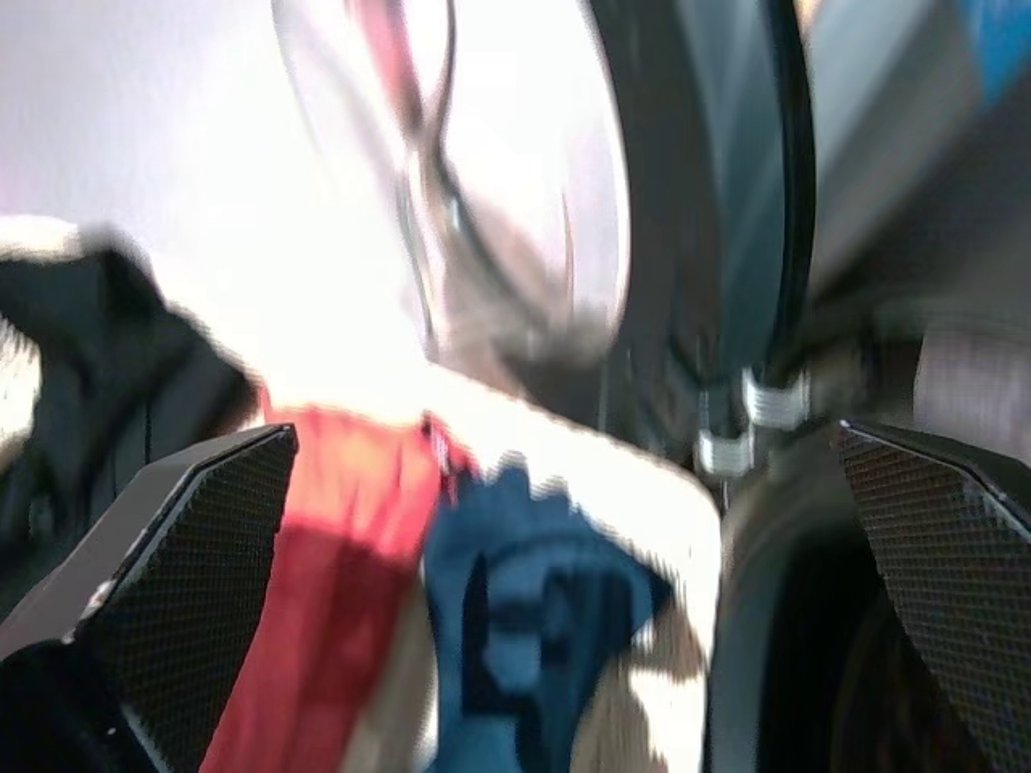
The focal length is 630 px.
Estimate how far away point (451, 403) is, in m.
0.361
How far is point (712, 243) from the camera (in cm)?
23.5
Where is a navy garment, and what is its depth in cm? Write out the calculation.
Location: (532, 614)
Edges: (430, 617), (654, 617)
Span in pixels = 654 − 430 = 224 px
True span ≈ 12.3 cm
Depth = focal length × true span / span in pixels = 630 × 12.3 / 224 = 34.6 cm
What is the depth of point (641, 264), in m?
0.260
